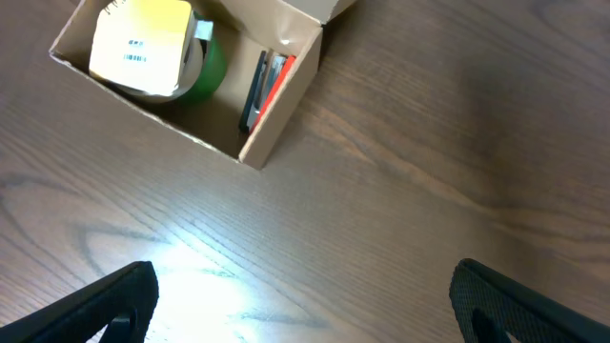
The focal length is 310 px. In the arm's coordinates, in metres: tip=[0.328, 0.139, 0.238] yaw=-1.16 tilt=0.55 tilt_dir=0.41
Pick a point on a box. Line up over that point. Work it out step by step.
Box: at (259, 25)
Spot straight below the gripper: (303, 229)
Offset right in the image ≈ -0.045 m
Offset up in the image ≈ 0.205 m
Image right, in the arm's axes = (cos(yaw), sin(yaw)) = (cos(-1.16), sin(-1.16)) = (0.399, -0.917)
Image up, in the arm's axes = (-sin(yaw), cos(yaw)) = (0.917, 0.399)
Move = offset right × image right + offset up × image up = -0.045 × (0.399, -0.917) + 0.205 × (0.917, 0.399) = (0.170, 0.123) m
New position = tip + move = (0.328, 0.139) + (0.170, 0.123) = (0.498, 0.262) m
Distance to move = √(0.170² + 0.123²) = 0.210 m
Lined up already (within 0.02 m)? 0.210 ≥ 0.02, so no
